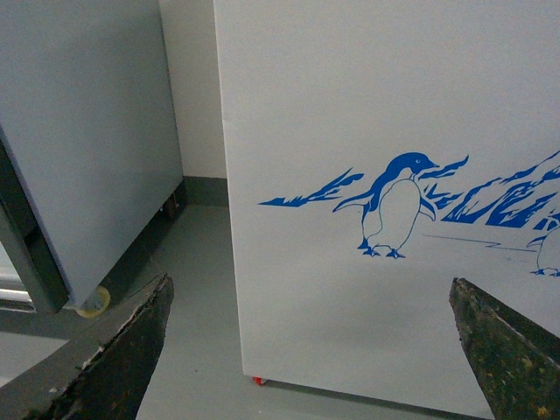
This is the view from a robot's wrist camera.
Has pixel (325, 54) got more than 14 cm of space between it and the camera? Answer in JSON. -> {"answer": true}
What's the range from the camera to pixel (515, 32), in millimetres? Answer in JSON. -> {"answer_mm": 274}
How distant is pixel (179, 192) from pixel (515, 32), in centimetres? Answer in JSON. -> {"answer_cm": 95.9}
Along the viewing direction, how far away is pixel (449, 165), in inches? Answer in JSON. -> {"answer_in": 13.3}
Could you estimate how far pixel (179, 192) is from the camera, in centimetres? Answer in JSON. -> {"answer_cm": 108.9}
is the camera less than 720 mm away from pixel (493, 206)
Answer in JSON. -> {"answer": true}
